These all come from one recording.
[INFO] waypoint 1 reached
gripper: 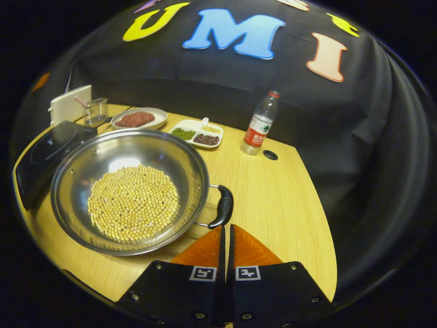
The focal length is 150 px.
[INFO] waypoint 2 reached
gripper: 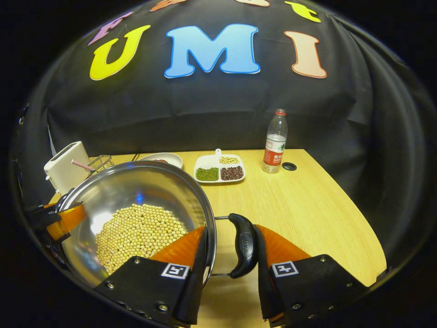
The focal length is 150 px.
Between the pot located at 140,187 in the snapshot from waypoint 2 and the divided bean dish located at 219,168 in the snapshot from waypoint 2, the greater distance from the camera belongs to the divided bean dish.
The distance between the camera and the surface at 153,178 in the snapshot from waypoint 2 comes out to 21 cm.
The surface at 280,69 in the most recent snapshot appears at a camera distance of 40 cm.
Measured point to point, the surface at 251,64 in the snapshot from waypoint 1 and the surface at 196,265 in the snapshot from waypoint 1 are 59 cm apart.
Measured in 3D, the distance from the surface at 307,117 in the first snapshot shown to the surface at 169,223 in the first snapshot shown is 59 cm.
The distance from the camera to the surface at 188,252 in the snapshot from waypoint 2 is 8 cm.
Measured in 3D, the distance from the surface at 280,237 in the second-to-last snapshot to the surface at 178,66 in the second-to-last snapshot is 68 cm.
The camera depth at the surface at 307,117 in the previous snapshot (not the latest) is 47 cm.
